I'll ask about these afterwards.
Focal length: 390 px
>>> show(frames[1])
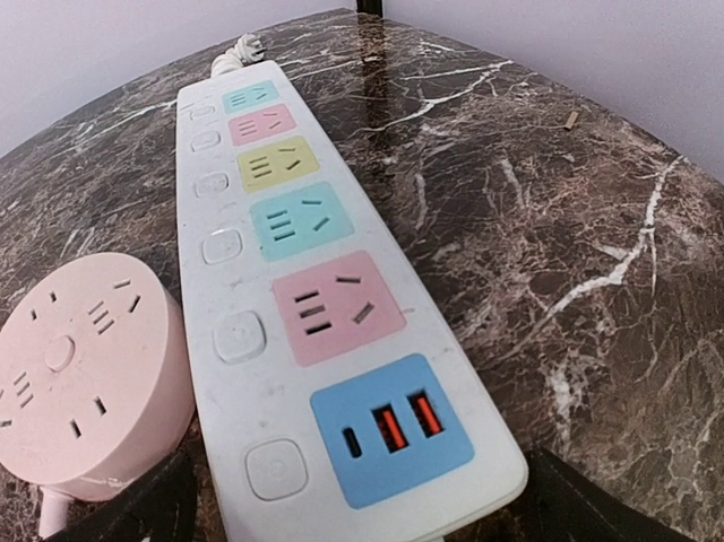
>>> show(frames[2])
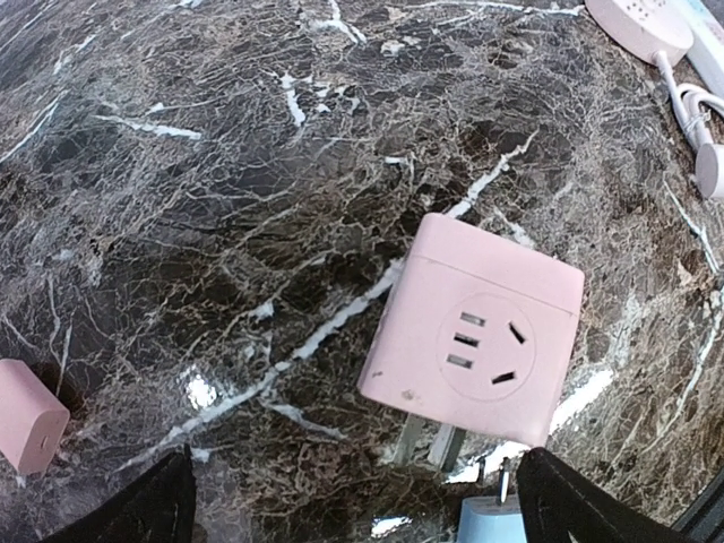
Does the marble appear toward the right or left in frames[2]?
Left
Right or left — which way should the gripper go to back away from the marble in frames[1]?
Left
